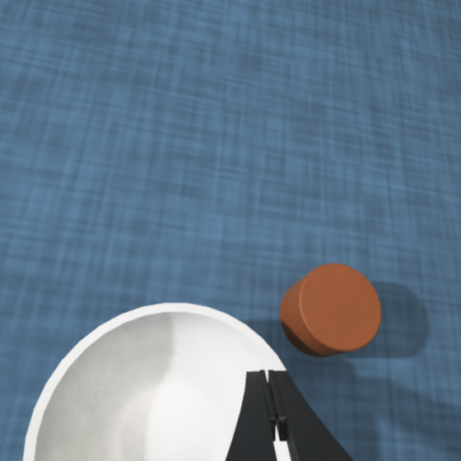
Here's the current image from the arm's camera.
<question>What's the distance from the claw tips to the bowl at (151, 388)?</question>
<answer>4.7 centimeters.</answer>
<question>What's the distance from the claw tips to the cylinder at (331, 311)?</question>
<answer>3.9 centimeters.</answer>
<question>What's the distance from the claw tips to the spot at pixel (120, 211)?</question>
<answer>9.6 centimeters.</answer>
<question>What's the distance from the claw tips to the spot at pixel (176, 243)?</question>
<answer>7.3 centimeters.</answer>
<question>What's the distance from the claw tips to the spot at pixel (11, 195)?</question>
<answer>13.1 centimeters.</answer>
